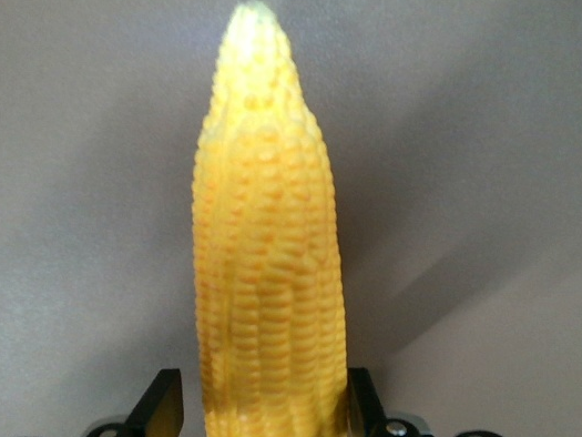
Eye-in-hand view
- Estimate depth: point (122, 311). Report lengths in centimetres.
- It's roughly 16.6cm from the lens.
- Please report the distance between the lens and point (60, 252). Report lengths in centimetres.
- Its depth is about 15.9cm.
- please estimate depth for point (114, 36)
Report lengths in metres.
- It's roughly 0.138m from the lens.
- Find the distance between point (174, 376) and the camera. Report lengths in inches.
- 5.8in or so.
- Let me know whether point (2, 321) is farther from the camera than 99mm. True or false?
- true
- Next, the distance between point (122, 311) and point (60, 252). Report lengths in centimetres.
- approx 3.2cm
